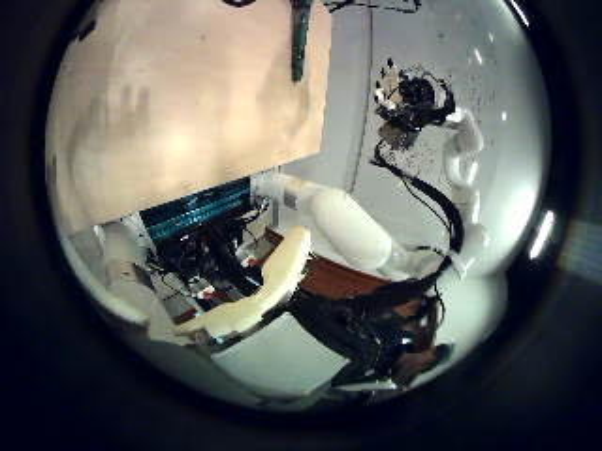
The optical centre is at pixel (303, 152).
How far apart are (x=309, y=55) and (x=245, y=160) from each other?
1.535 feet

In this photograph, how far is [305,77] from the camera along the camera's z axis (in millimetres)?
515

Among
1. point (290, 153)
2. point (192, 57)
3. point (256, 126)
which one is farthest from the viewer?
point (290, 153)

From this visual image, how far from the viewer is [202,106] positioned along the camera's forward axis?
9.09 inches

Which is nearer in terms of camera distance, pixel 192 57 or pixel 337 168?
pixel 192 57

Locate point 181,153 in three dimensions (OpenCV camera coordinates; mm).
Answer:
(-226, 2, 213)

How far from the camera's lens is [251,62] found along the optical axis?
298 millimetres

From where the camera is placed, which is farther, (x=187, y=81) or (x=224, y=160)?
(x=224, y=160)

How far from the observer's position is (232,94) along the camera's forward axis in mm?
282

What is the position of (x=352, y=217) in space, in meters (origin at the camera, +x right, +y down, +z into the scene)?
(0.101, 0.132, 0.266)

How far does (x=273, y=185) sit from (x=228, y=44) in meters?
0.387

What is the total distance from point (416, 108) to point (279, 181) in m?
0.411

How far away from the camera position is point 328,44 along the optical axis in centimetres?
60.8

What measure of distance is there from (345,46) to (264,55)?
1081 mm

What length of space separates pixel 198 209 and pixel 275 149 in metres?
0.290

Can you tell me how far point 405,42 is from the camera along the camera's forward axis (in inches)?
30.12

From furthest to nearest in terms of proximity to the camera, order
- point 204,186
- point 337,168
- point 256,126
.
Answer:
1. point 337,168
2. point 256,126
3. point 204,186

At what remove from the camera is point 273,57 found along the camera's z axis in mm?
353

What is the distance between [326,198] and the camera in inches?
12.30

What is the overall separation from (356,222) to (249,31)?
0.491m

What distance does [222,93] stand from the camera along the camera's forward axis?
26.1 centimetres

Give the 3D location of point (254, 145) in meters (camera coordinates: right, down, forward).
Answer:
(-0.132, -0.018, 0.379)

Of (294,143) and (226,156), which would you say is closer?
(226,156)
